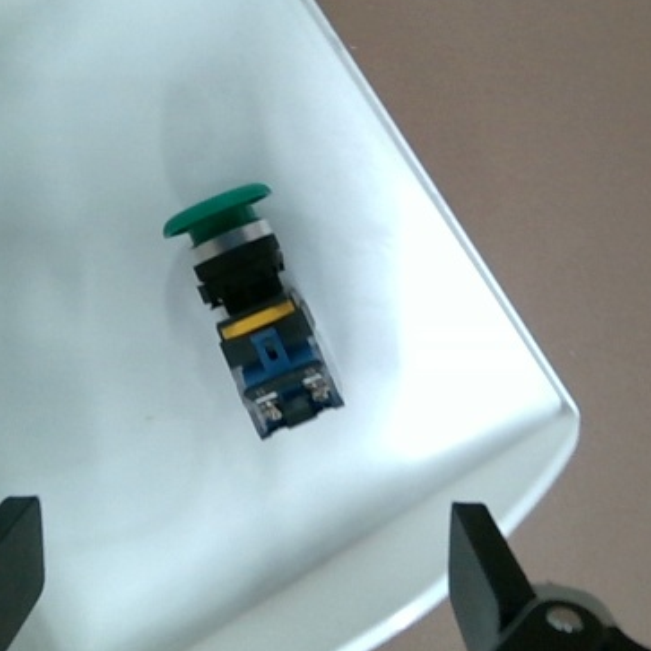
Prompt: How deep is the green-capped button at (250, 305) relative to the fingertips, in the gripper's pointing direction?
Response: ~6.7 cm.

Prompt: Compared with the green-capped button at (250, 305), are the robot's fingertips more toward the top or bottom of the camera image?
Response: Bottom.

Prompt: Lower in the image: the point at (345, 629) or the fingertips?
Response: The point at (345, 629).

